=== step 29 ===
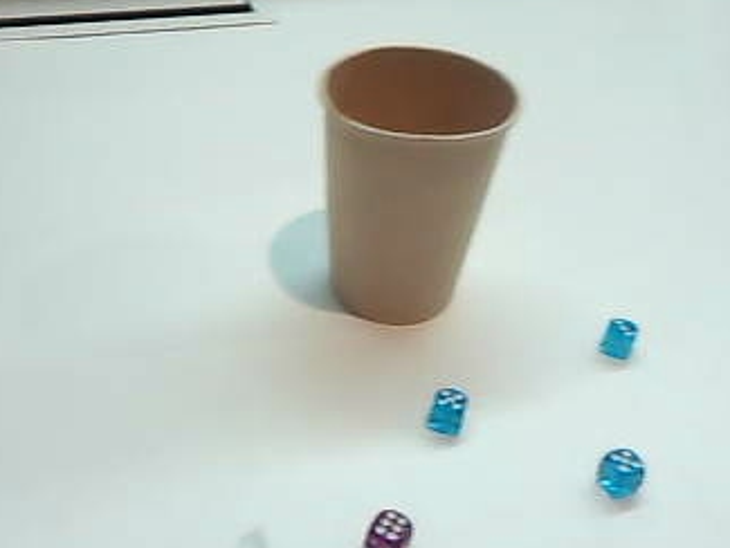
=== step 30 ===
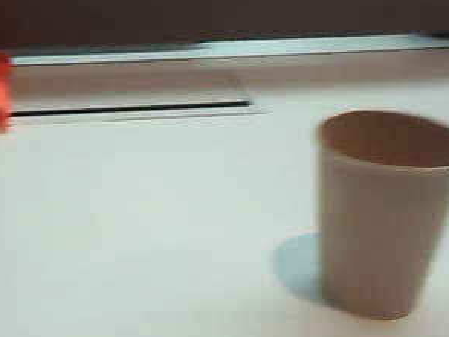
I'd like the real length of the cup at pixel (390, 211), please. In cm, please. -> 10.9 centimetres
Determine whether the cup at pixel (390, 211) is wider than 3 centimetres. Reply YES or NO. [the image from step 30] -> YES
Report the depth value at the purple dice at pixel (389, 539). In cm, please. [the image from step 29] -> 30.9 centimetres
